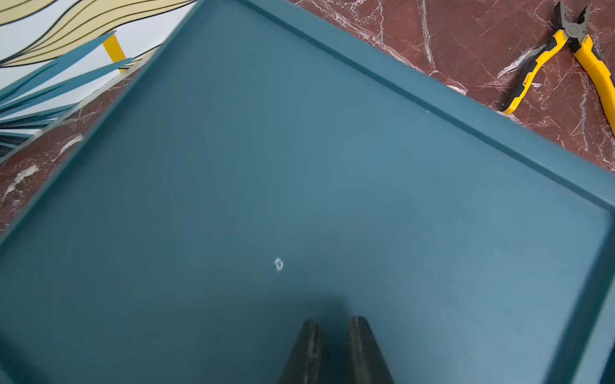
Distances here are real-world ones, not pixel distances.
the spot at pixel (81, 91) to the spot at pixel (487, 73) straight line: 56.8 cm
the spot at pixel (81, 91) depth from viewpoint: 43.5 cm
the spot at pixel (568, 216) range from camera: 9.7 cm
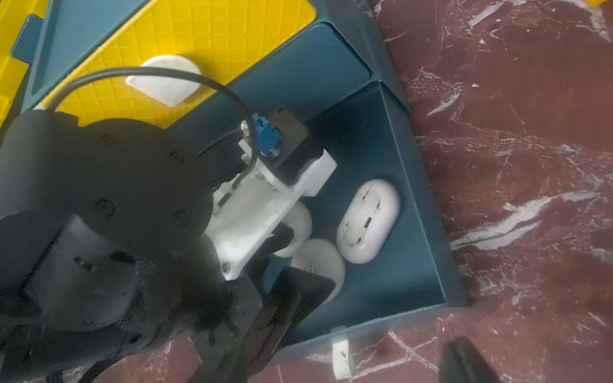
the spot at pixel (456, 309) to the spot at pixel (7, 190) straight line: 27.1 cm
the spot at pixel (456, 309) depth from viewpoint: 29.6 cm
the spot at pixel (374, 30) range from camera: 36.6 cm
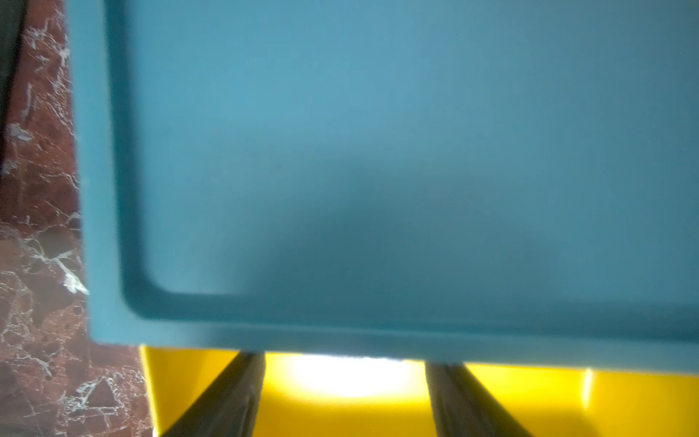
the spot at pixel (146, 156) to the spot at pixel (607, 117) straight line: 10.6 cm
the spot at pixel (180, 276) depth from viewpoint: 6.1 cm
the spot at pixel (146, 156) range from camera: 6.0 cm
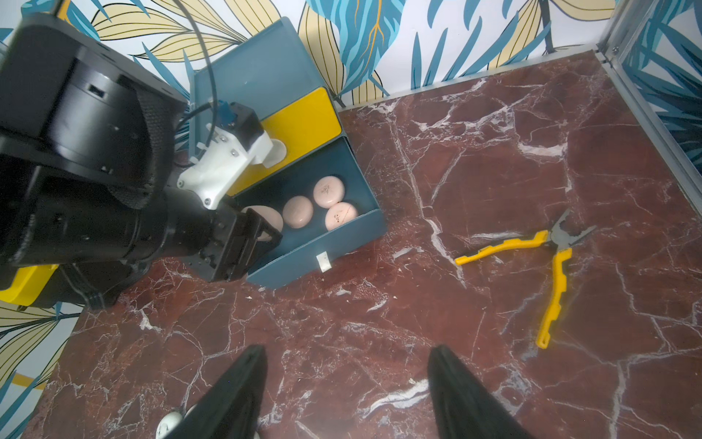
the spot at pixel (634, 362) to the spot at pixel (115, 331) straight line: 84.3 cm
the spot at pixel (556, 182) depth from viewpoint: 37.1 cm
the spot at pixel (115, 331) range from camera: 52.1 cm
